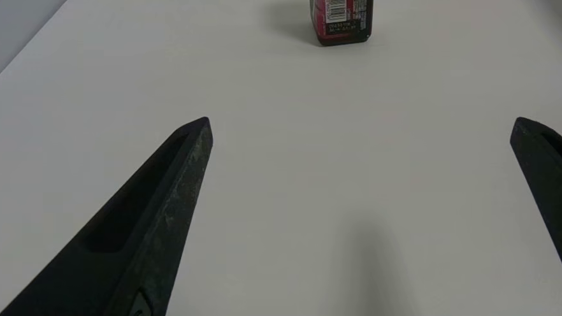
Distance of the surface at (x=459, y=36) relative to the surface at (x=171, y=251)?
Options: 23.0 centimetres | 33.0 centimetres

33.0 centimetres

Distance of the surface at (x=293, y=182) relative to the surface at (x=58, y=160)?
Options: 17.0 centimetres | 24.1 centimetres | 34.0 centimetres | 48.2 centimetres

17.0 centimetres

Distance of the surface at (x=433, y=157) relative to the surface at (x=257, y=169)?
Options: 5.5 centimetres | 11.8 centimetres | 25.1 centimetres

11.8 centimetres

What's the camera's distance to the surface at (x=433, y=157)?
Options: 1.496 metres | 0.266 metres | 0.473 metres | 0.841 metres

0.266 metres

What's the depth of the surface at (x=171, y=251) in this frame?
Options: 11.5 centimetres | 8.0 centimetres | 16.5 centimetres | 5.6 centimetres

11.5 centimetres

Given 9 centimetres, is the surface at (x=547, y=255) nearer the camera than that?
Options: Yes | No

No

